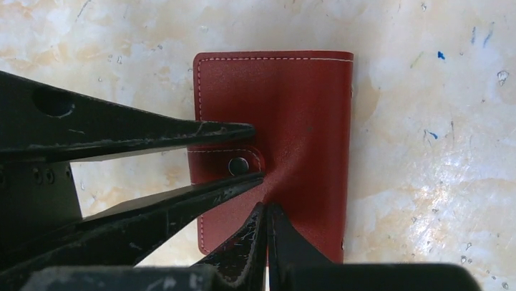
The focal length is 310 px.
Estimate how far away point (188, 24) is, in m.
0.16
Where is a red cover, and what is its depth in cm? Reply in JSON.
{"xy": [280, 91], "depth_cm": 13.7}
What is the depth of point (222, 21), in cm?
15.7
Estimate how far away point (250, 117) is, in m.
0.14
